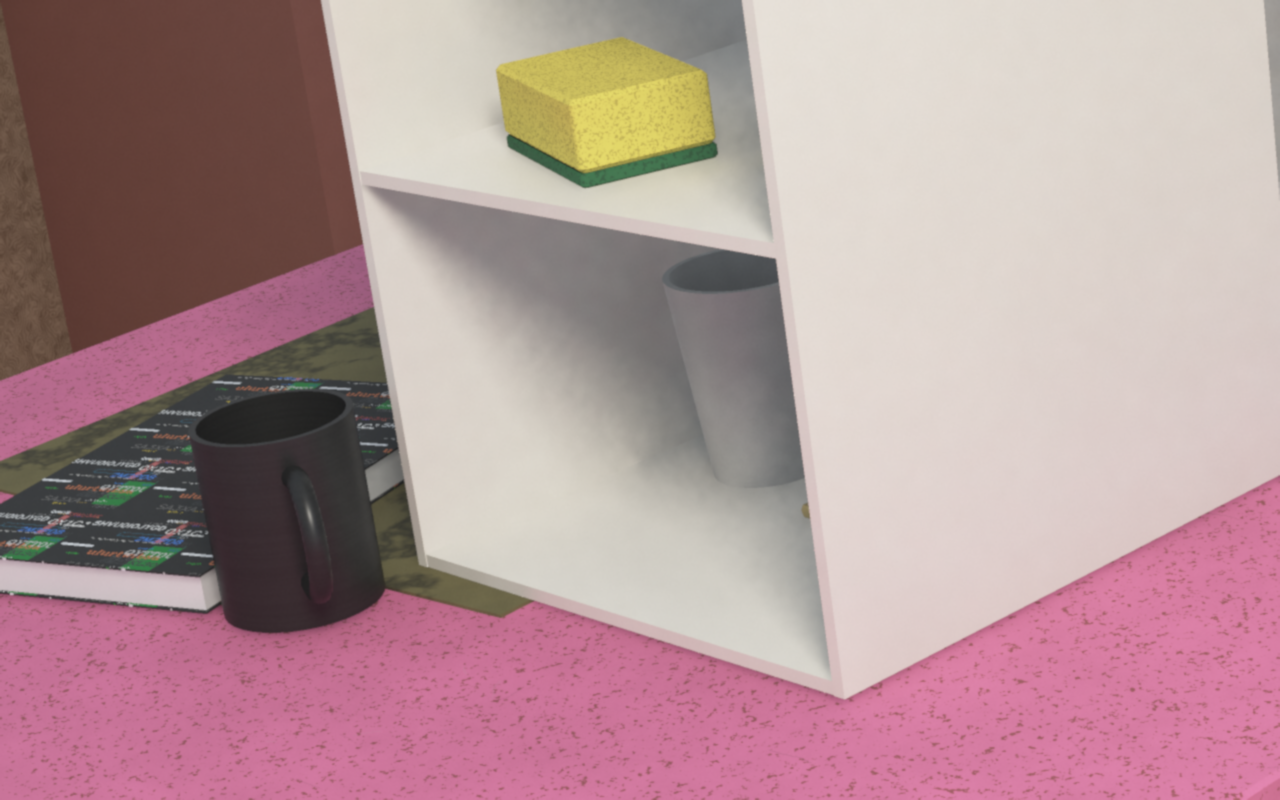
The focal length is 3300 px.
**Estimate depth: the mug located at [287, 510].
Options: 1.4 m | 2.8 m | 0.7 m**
1.4 m

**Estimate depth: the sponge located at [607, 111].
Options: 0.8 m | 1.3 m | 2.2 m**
1.3 m

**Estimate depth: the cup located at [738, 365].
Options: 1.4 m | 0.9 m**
1.4 m

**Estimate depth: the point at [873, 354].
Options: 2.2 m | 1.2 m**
1.2 m

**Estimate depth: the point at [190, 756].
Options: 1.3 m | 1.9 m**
1.3 m

